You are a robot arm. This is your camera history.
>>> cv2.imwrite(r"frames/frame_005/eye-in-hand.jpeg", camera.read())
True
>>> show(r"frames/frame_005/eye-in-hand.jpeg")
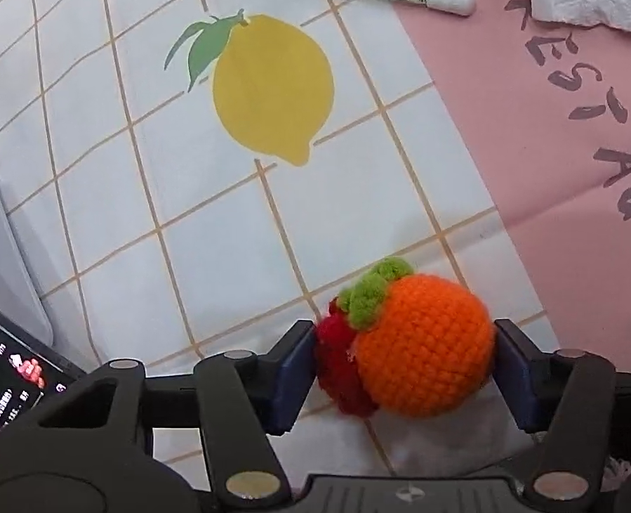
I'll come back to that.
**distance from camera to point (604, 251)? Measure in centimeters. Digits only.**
15.1

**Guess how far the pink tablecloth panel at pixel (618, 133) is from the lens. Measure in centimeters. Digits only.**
15.0

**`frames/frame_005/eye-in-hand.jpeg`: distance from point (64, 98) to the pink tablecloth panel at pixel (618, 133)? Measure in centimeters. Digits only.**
24.1

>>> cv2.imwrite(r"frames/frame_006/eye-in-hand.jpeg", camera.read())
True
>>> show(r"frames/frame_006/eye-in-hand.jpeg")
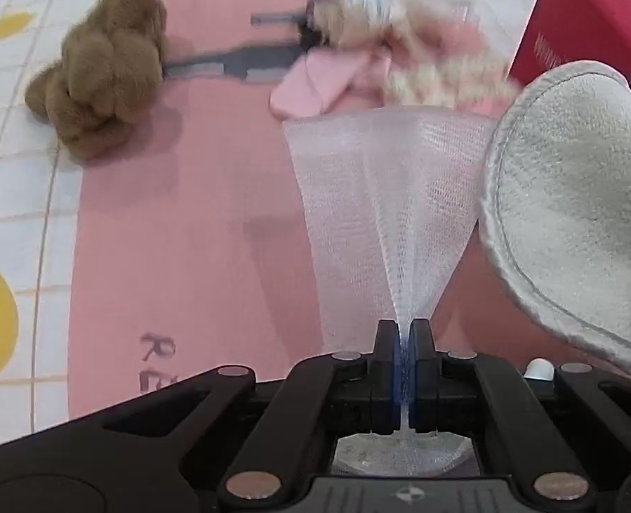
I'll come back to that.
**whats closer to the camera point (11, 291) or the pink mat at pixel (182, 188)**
point (11, 291)

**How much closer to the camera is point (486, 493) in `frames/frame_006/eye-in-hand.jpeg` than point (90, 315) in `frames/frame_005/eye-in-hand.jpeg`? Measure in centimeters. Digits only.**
15.2

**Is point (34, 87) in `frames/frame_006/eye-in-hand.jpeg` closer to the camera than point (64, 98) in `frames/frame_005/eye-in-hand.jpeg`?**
no

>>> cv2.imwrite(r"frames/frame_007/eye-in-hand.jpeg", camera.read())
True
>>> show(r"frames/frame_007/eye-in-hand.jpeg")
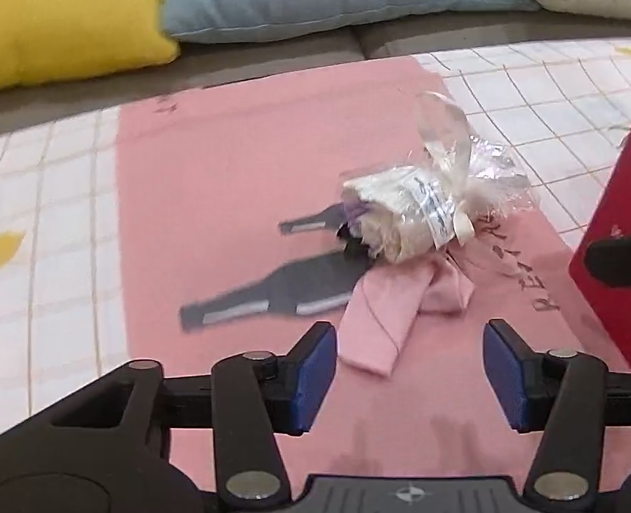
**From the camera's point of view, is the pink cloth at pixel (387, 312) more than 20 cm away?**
yes

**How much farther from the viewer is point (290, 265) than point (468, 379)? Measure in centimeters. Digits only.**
5.5

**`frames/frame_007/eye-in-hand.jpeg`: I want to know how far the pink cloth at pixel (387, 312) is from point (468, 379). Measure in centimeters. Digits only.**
6.0

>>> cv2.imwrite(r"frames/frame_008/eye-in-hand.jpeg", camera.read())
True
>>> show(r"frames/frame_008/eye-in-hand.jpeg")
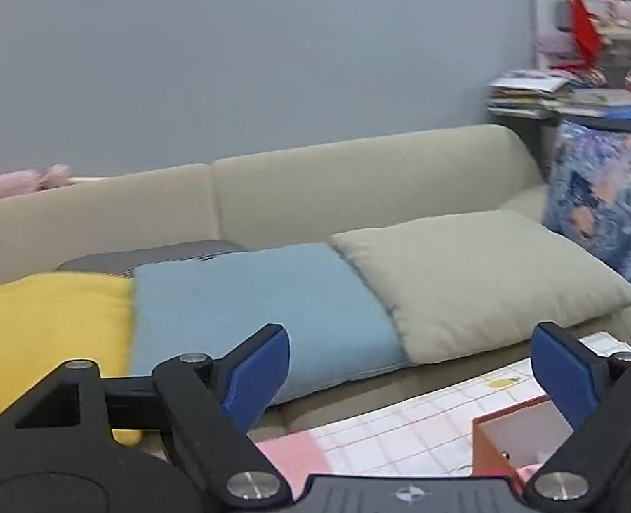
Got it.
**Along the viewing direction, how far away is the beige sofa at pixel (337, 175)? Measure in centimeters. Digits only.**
141.7

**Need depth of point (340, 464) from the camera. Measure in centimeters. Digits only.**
59.9

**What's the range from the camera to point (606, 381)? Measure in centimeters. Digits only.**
9.0

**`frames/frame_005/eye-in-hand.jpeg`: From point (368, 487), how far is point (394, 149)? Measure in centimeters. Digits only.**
13.2

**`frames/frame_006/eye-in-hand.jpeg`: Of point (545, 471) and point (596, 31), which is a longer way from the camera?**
point (596, 31)

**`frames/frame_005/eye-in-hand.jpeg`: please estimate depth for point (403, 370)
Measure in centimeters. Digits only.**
12.5

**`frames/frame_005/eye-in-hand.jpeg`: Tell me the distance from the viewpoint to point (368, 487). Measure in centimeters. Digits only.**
6.4

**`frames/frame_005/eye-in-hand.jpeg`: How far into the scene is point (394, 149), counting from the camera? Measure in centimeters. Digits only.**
17.5

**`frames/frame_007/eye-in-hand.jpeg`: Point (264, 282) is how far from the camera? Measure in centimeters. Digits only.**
32.3

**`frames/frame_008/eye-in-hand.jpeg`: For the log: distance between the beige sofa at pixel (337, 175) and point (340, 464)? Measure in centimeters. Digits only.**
94.5

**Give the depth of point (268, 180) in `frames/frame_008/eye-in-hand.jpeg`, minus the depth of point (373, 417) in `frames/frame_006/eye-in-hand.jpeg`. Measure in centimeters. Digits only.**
128.9

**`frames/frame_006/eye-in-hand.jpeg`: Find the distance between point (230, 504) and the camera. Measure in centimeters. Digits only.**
6.2

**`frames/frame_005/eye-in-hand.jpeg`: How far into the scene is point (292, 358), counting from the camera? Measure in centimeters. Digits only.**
11.9

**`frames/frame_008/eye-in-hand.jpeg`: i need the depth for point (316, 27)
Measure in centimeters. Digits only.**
144.5

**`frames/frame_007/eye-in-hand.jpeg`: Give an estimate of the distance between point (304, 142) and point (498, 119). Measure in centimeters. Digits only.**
17.0

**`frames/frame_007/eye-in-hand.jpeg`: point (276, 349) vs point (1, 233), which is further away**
point (1, 233)

